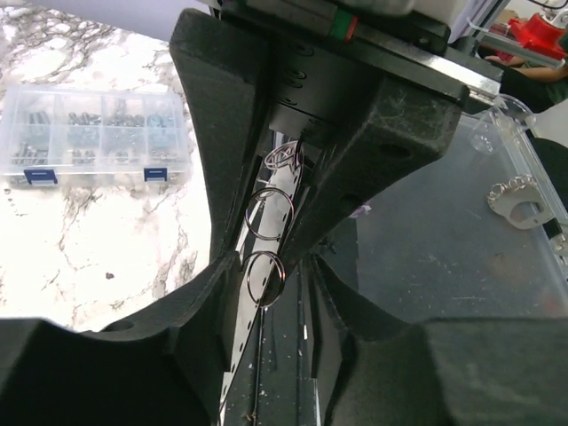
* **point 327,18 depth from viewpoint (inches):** 3
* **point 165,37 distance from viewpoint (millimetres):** 632
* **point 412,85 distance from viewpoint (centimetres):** 8
